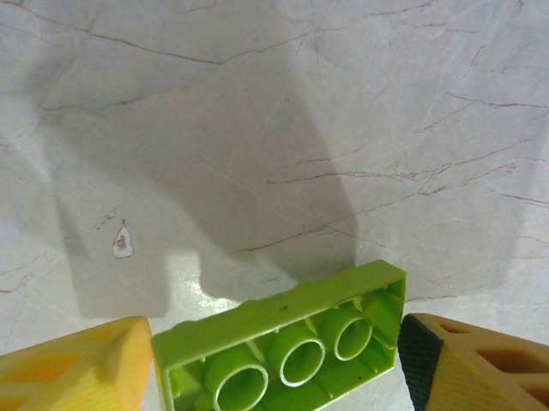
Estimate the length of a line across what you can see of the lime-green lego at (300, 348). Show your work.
True span ≈ 6.3 cm
Edges: (162, 394), (401, 316)
Span in the image = sqrt((401 - 162)^2 + (394 - 316)^2) = 251 px
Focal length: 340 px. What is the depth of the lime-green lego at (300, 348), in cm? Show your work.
Distance from the camera = focal length * true span / span in the image = 340 * 6.3 / 251 = 8.5 cm
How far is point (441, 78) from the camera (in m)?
0.08
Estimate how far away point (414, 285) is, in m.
0.10
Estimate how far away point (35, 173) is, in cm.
8.6
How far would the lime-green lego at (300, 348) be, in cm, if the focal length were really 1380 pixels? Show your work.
Distance from the camera = focal length * true span / span in the image = 1380 * 6.3 / 251 = 34.6 cm
